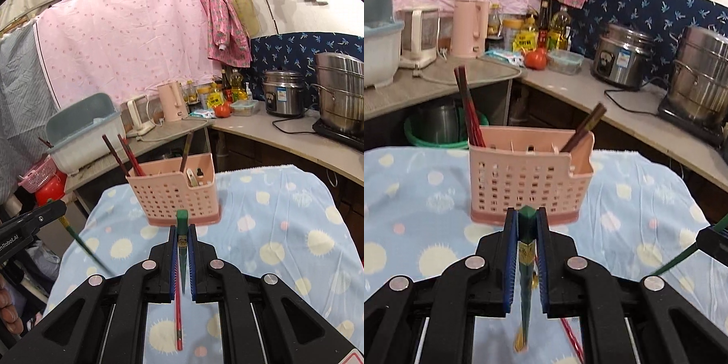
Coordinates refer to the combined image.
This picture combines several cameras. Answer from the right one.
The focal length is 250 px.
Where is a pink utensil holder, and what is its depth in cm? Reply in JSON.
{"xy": [527, 182], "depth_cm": 34.9}
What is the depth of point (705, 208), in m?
0.701
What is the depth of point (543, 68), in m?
1.011
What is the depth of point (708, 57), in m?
0.604
